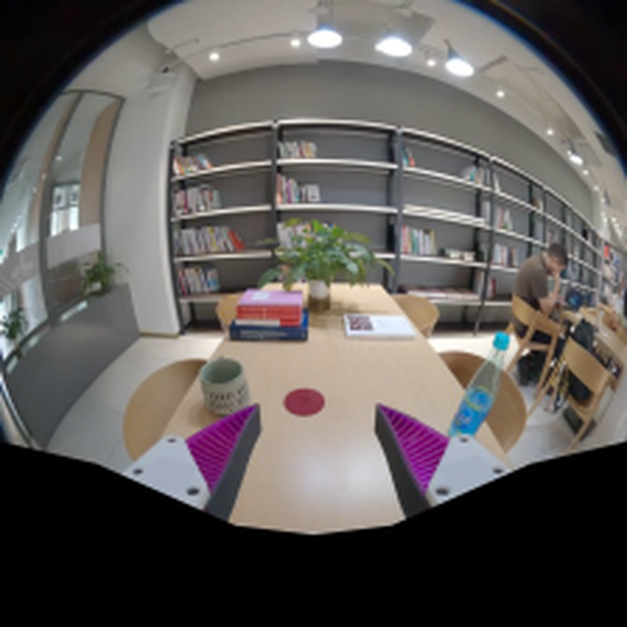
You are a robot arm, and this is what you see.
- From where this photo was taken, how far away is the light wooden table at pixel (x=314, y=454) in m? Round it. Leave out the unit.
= 0.4
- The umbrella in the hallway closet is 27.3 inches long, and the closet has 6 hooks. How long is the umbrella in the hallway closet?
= The umbrella is 27.3 inches long.
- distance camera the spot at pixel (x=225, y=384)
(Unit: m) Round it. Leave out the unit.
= 0.4
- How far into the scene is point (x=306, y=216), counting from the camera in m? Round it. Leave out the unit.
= 2.2
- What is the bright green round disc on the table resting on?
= The disc is dark red, not green.
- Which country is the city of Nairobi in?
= Nairobi is in Kenya.
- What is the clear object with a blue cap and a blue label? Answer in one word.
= Bottle
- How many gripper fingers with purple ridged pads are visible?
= Two gripper fingers.
